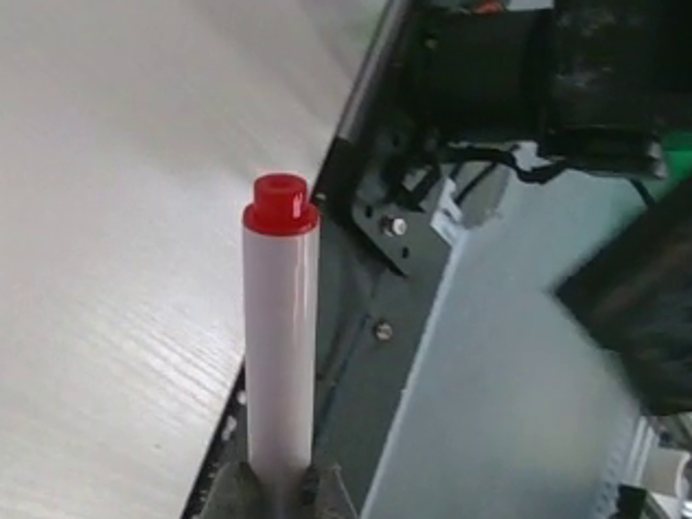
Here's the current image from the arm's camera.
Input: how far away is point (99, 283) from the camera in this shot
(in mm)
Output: 338 millimeters
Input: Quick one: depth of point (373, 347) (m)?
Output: 0.479 meters
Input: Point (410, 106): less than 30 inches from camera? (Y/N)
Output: Y
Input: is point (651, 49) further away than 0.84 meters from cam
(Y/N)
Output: N
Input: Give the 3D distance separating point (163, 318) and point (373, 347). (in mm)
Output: 144 millimeters
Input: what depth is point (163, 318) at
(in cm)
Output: 36.5 centimeters
